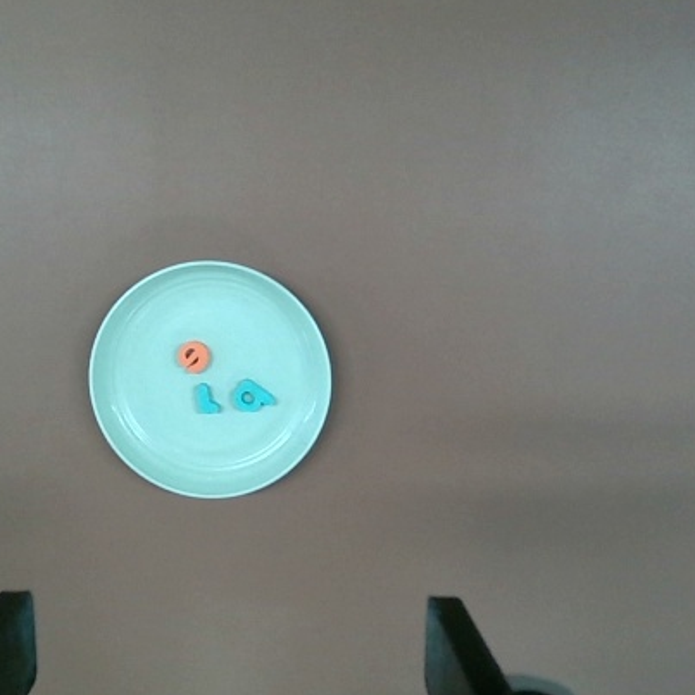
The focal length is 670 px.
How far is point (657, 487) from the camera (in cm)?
57.6
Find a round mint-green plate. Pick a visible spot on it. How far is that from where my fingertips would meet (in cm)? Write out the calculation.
Where the fingertips would meet: at (236, 611), depth ~ 16.4 cm
Round mint-green plate: at (156, 407), depth ~ 56.8 cm
Ahead = object depth - fingertip depth = 56.8 - 16.4 = 40.4 cm
Right of the fingertips ~ -9.5 cm
Down from the fingertips ~ -2.6 cm
Total distance = sqrt(ahead**2 + right**2 + down**2) = sqrt(40.4**2 + (-9.5)**2 + (-2.6)**2) = 41.6 cm
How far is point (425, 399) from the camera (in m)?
0.569
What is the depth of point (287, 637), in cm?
60.8
